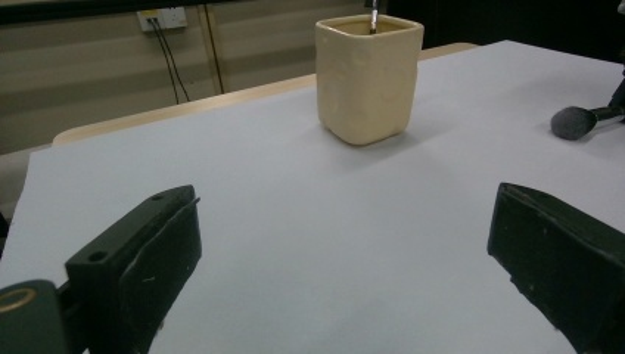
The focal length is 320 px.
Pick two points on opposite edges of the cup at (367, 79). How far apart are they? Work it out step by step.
Physical size ≈ 9.6 cm
Endpoints: (317, 79), (416, 79)
Apparent size = 416 - 317 = 99 px
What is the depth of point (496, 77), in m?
0.48
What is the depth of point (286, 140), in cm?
34.2
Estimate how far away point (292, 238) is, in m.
0.23
